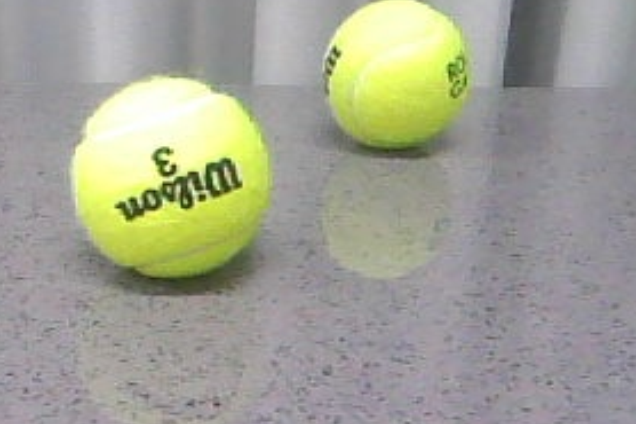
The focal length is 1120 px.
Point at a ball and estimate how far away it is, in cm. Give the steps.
Pixel: (172, 159)
Opposite edges: (171, 76), (171, 276)
Apparent span = 276 - 76 = 200 px
True span ≈ 6.7 cm
Distance from the camera = focal length * true span / apparent span = 1120 * 6.7 / 200 = 37.5 cm
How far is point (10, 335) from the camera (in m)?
0.353
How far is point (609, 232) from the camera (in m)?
0.432
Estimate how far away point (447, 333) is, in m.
0.353
